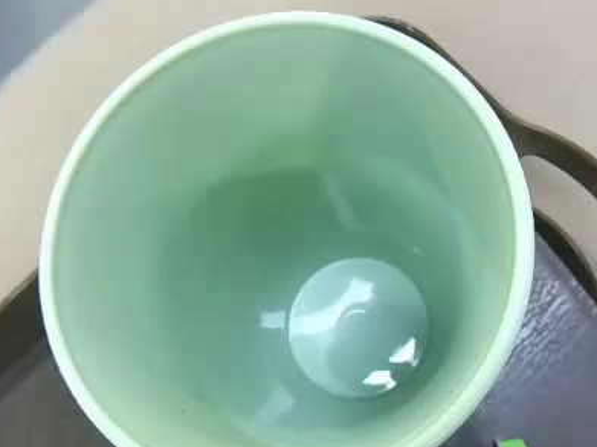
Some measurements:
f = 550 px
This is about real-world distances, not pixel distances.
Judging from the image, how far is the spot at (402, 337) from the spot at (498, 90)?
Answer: approximately 14.6 cm
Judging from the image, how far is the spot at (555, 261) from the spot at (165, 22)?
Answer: approximately 23.7 cm
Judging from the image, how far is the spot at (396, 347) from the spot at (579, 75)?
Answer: approximately 18.6 cm
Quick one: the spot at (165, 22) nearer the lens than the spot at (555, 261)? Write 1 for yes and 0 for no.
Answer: 0
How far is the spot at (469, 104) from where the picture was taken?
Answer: approximately 9.0 cm
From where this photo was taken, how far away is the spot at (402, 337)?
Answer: approximately 19.5 cm
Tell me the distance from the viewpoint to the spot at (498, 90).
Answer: approximately 26.6 cm
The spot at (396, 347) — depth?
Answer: approximately 19.6 cm
